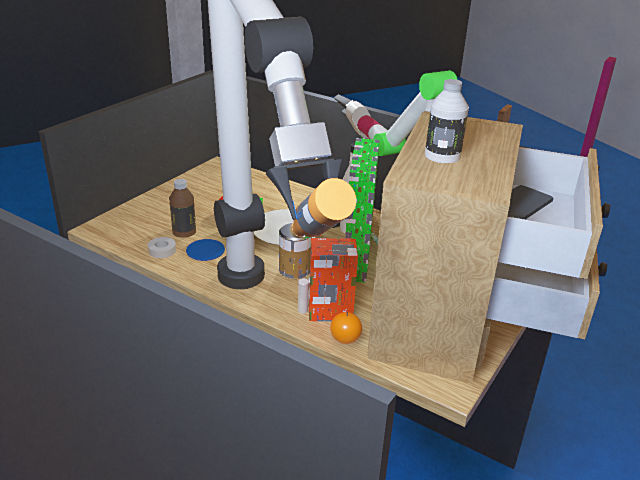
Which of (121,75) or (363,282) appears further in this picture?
(121,75)

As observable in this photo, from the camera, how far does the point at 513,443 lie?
201.0cm

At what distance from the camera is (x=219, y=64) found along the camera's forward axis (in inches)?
48.97

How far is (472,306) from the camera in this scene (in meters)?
1.146

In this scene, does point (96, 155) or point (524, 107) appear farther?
point (524, 107)

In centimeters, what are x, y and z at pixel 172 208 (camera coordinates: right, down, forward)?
(-35.7, -7.6, 159.8)

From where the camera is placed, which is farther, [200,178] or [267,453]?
[200,178]

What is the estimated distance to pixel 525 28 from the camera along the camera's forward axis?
4.697m

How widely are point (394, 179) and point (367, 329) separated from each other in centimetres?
38.4

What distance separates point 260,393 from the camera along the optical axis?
0.821m

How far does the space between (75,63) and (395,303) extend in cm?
336.0

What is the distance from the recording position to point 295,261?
1.468 metres

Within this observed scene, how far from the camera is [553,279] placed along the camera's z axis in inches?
50.63

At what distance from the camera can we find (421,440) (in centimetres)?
214.1

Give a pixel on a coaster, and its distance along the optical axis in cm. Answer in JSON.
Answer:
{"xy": [205, 249], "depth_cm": 158.4}

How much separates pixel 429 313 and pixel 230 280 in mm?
473

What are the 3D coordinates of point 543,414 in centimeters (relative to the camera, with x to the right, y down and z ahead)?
(76.3, 59.6, 225.7)

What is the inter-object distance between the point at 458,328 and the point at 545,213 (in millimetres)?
290
